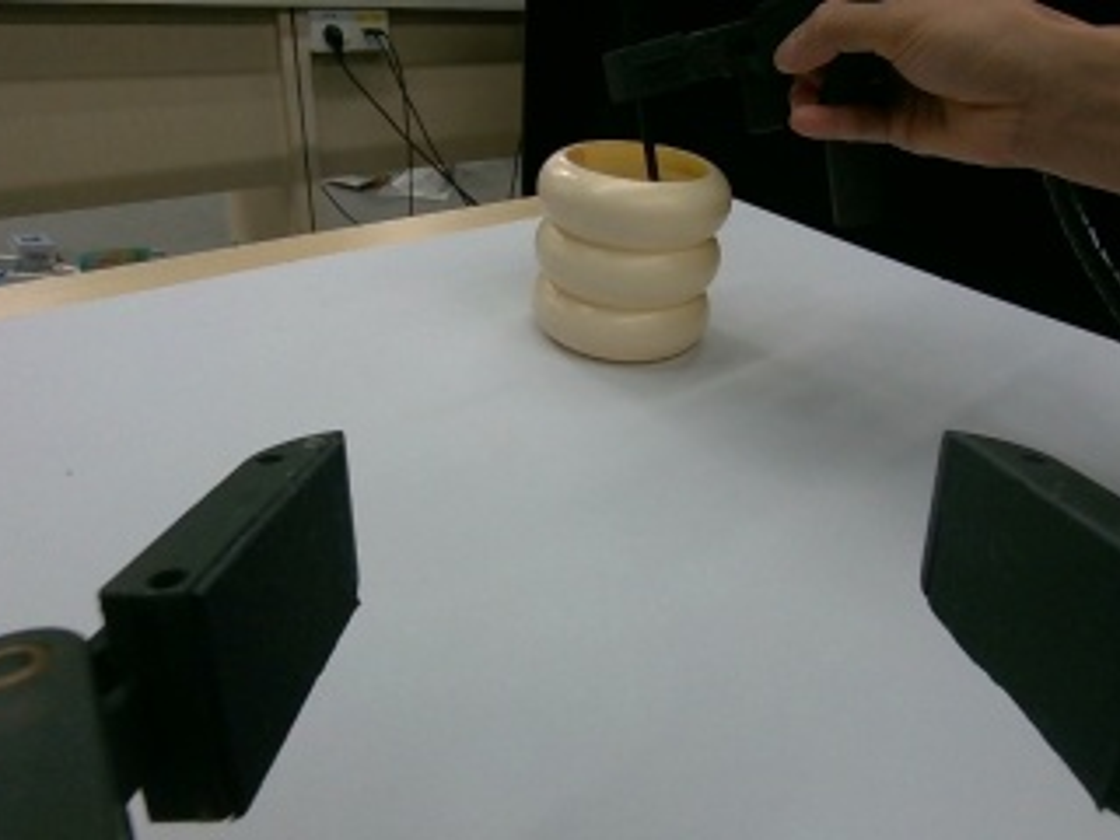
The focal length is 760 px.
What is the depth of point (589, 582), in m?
0.282
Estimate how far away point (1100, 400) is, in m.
0.437
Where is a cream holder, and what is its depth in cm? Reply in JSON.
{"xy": [624, 236], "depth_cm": 37.2}
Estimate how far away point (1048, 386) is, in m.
0.444
